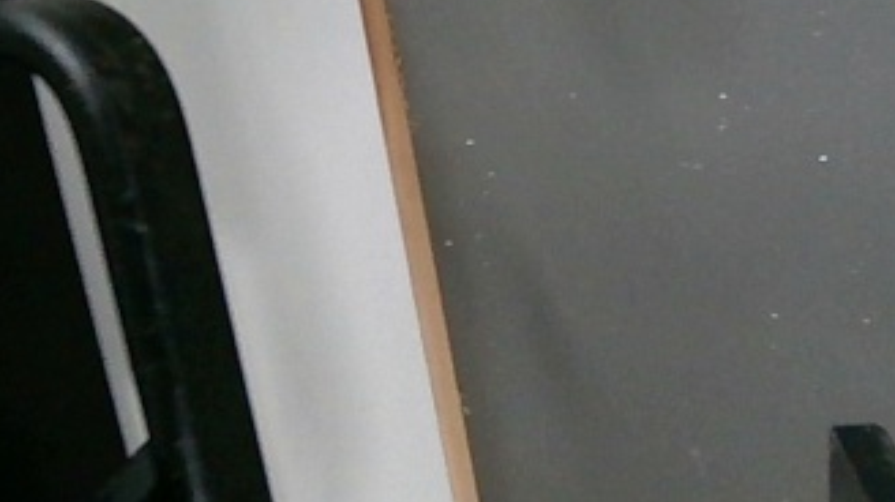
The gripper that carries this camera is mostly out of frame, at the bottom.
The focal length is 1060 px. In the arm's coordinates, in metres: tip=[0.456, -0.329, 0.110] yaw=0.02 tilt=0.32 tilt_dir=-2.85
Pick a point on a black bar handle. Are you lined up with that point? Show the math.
Black bar handle: at (162, 225)
Going straight down, the gripper lands at: (694, 257)
Error right in the image ≈ -0.025 m
Error up in the image ≈ 0.056 m
Image right, in the arm's axes = (cos(yaw), sin(yaw)) = (cos(0.02), sin(0.02)) = (1.000, 0.020)
Image up, in the arm's axes = (-sin(yaw), cos(yaw)) = (-0.020, 1.000)
Move = error right * image right + error up * image up = -0.025 * (1.000, 0.020) + 0.056 * (-0.020, 1.000) = (-0.026, 0.056) m
Goal = tip + move = (0.456, -0.329) + (-0.026, 0.056) = (0.430, -0.273) m
Distance to move = sqrt((-0.026)^2 + 0.056^2) = 0.062 m
Lined up (within 0.02 m)? 0.062 >= 0.02, so no
